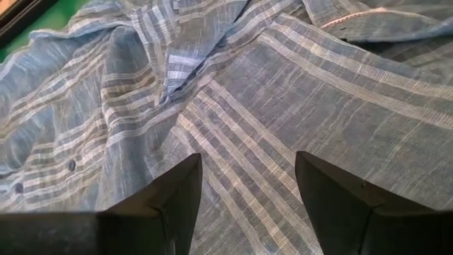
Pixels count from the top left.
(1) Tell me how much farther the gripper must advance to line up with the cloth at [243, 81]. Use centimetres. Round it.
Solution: Approx. 14 centimetres.
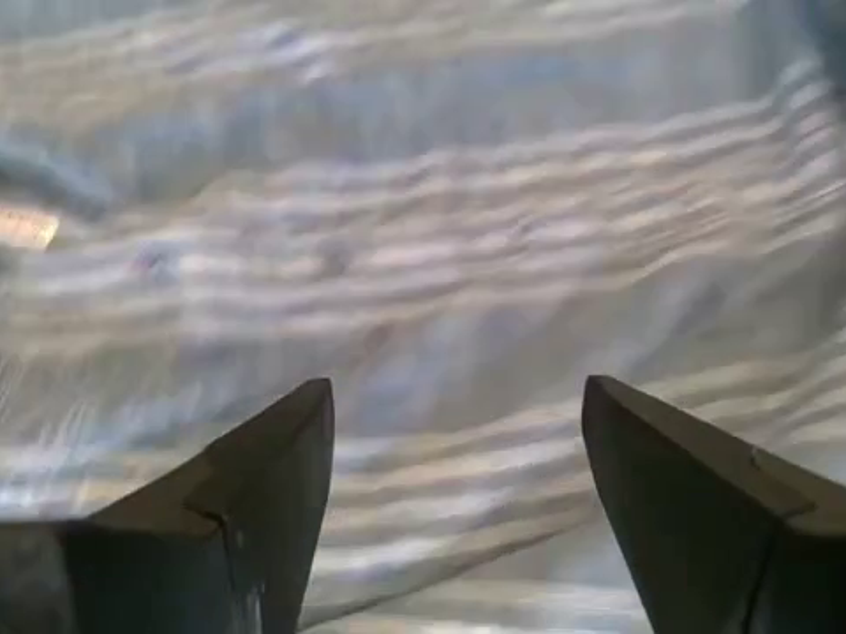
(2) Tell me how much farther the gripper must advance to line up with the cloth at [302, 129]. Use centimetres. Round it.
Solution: Approx. 24 centimetres.
